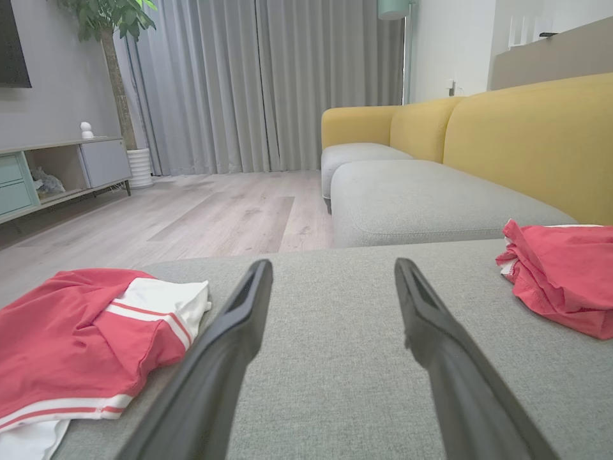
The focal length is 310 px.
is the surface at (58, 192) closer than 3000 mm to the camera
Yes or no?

yes

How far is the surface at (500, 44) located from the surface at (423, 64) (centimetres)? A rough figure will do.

119 cm

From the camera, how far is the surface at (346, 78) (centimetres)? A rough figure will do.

347 cm

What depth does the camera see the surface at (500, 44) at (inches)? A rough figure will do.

65 in

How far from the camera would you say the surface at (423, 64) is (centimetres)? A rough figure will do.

274 cm

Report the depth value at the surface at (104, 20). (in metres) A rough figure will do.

2.72 m

